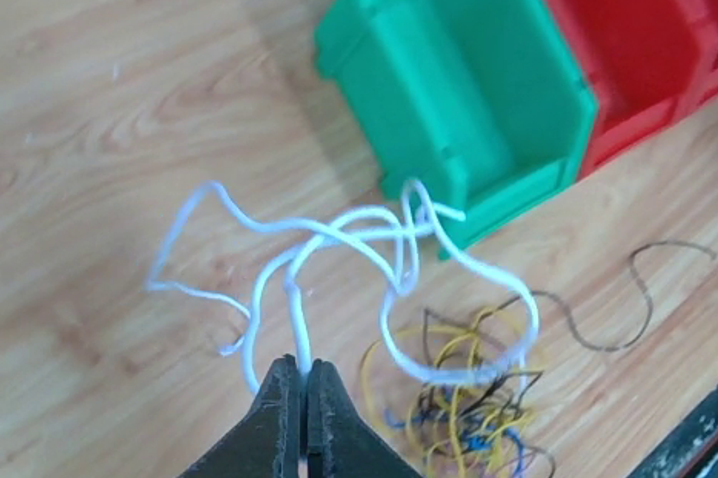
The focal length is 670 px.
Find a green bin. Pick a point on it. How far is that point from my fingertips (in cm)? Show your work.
Where the fingertips would meet: at (304, 374), depth: about 14.9 cm
Green bin: at (445, 56), depth: about 46.8 cm
Forward = object depth - fingertip depth = 46.8 - 14.9 = 31.9 cm
Right of the fingertips: about 9.6 cm
Down from the fingertips: about -18.7 cm
Total distance = sqrt(forward^2 + right^2 + down^2) = sqrt(31.9^2 + 9.6^2 + (-18.7)^2) = 38.2 cm
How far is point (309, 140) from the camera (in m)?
0.429
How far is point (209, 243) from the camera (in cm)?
39.7
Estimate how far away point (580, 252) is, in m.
0.489
